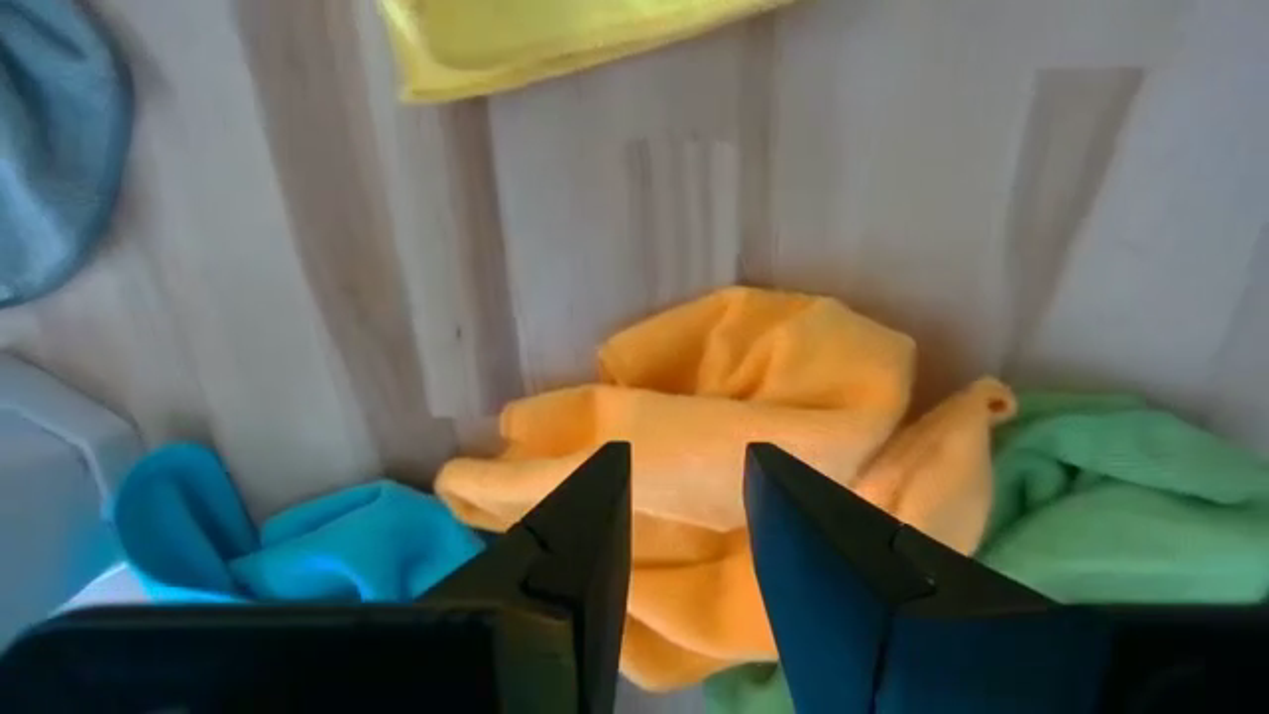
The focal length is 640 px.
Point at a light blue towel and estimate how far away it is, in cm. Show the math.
Position in the image: (367, 544)
Endpoints: (115, 523), (461, 523)
Size in the image = 461 - 115 = 346 px
True size ≈ 15.0 cm
Distance from the camera = focal length × true size / size in the image = 640 × 15.0 / 346 = 27.7 cm
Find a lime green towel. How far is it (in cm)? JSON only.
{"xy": [1131, 512], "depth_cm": 23.3}
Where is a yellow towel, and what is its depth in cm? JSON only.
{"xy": [760, 365], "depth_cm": 21.6}
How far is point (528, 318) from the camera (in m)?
0.258
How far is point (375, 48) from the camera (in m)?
0.220
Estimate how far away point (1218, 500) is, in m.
0.228
